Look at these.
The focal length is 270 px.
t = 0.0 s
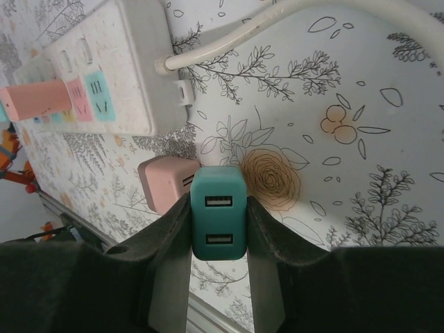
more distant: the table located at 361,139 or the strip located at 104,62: The strip
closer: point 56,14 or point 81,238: Point 56,14
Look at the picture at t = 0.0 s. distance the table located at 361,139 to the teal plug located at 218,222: 7.1 cm
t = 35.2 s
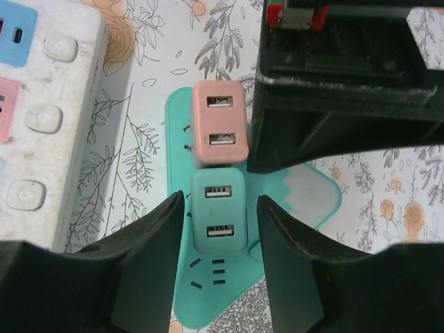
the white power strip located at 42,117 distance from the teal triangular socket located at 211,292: 13.8 cm
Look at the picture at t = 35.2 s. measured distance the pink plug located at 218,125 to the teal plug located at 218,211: 4.0 cm
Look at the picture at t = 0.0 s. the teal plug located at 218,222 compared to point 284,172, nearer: The teal plug located at 218,222
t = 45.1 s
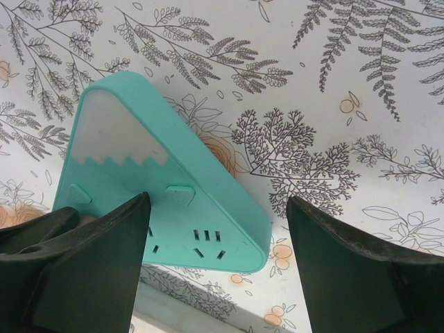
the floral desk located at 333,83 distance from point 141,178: 11.5 cm
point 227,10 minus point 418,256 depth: 8.2 cm
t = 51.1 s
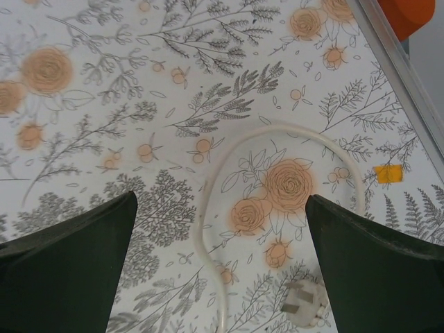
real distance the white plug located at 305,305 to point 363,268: 15.1 cm
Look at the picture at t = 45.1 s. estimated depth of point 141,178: 14.2 cm
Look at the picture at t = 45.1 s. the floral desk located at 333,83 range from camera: 14.9 cm
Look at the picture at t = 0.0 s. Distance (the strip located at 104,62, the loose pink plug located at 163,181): 8.5 cm
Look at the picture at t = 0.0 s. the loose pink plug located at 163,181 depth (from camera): 18.5 cm
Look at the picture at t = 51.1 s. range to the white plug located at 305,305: 21.6 cm
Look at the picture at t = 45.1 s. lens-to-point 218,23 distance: 15.3 cm
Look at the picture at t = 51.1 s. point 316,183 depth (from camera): 22.7 cm
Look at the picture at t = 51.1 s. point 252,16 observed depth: 23.5 cm
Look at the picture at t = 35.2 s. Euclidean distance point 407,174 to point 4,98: 33.9 cm
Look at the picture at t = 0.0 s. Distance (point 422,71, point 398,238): 6.9 cm
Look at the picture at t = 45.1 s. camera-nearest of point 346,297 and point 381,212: Point 346,297
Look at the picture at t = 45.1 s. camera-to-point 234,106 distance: 16.5 cm
